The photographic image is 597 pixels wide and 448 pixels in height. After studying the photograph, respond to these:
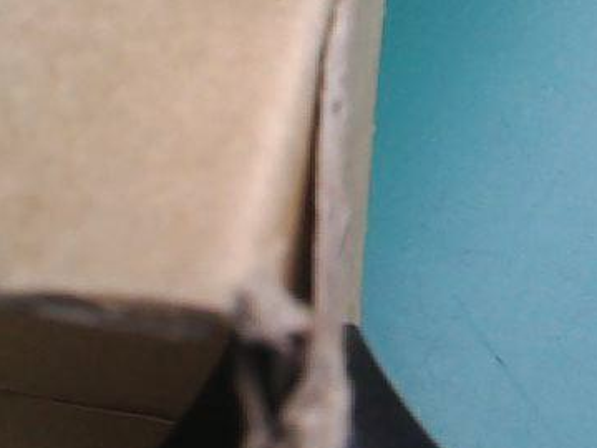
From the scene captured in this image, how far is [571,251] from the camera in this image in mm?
267

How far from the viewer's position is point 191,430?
9.0 cm

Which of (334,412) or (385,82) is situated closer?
(334,412)

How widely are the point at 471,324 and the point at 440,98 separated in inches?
3.34

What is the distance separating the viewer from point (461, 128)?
28.9 centimetres

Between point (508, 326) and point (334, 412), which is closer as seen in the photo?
point (334, 412)

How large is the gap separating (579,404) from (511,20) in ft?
0.470

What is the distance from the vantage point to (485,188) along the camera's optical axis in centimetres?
27.8

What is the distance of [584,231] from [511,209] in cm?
2.4

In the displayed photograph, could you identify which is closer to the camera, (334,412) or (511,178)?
(334,412)

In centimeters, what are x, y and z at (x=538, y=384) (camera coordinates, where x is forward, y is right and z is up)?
(25.0, 7.1, -4.7)

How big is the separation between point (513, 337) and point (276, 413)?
0.177m

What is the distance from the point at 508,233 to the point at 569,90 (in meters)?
0.062

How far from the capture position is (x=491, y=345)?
0.837 feet

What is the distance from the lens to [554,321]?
258mm

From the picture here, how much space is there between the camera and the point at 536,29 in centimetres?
30.6

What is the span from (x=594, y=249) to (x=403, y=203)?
6.2 cm

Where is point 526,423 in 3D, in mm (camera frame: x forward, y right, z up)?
(245, 66, -58)

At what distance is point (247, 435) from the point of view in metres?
0.089

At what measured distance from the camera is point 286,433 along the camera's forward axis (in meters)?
0.093

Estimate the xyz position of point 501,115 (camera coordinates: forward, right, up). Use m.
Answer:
(0.290, 0.072, 0.039)
